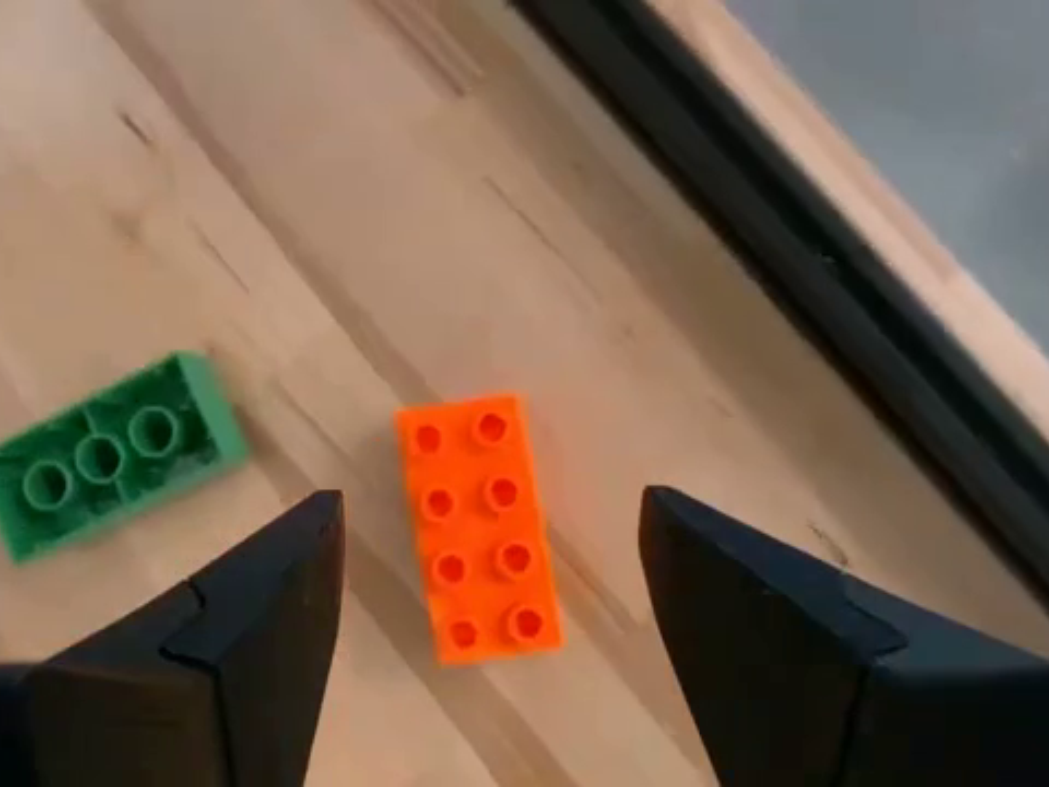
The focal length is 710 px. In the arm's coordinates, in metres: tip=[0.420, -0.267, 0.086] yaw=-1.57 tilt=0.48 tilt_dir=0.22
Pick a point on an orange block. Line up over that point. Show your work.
Orange block: at (470, 473)
Where the gripper would land: (505, 497)
Offset right in the picture ≈ -0.008 m
Offset up in the picture ≈ 0.006 m
Picture right, in the arm's axes = (cos(yaw), sin(yaw)) = (cos(-1.57), sin(-1.57)) = (0.001, -1.000)
Picture up, in the arm's axes = (-sin(yaw), cos(yaw)) = (1.000, 0.001)
Move = offset right × picture right + offset up × picture up = -0.008 × (0.001, -1.000) + 0.006 × (1.000, 0.001) = (0.006, 0.008) m
Goal = tip + move = (0.420, -0.267) + (0.006, 0.008) = (0.426, -0.259) m
Length of the move = √(0.006² + 0.008²) = 0.010 m
Lined up before the move (within 0.02 m)? 0.010 < 0.02, so yes
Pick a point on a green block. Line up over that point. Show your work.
Green block: at (145, 440)
Where the gripper would land: (505, 497)
Offset right in the picture ≈ -0.094 m
Offset up in the picture ≈ 0.014 m
Picture right, in the arm's axes = (cos(yaw), sin(yaw)) = (cos(-1.57), sin(-1.57)) = (0.001, -1.000)
Picture up, in the arm's axes = (-sin(yaw), cos(yaw)) = (1.000, 0.001)
Move = offset right × picture right + offset up × picture up = -0.094 × (0.001, -1.000) + 0.014 × (1.000, 0.001) = (0.014, 0.094) m
Goal = tip + move = (0.420, -0.267) + (0.014, 0.094) = (0.434, -0.173) m
Length of the move = √(0.014² + 0.094²) = 0.095 m
Lined up before the move (within 0.02 m)? 0.095 ≥ 0.02, so no
